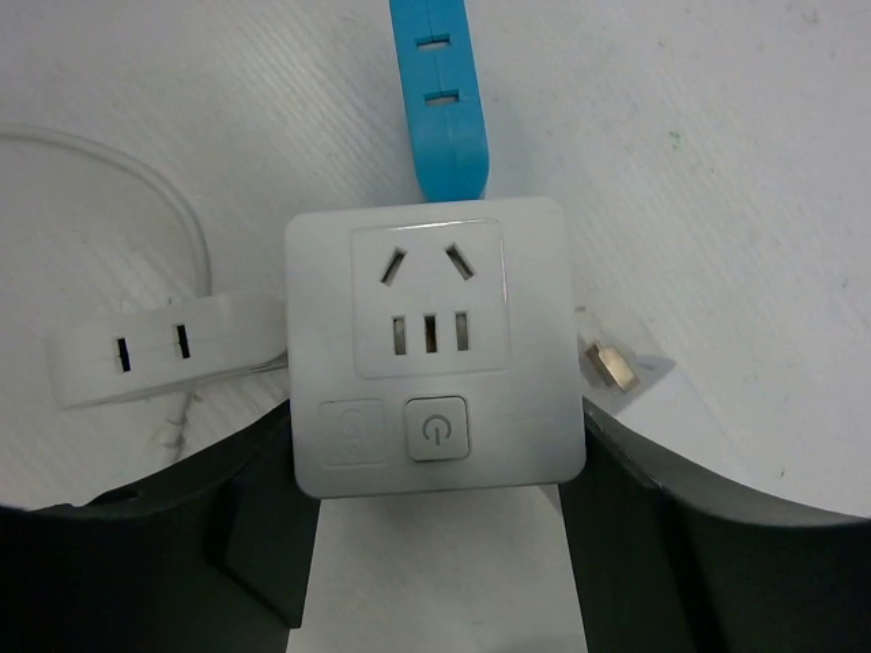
Scanning the photo from the right edge inward, does the white socket show up earlier than the white adapter?
Options: no | yes
Answer: yes
From the camera's view, to catch the blue plug before it topples sideways into the white adapter, put the support on its left or right side?
Options: right | left
Answer: left
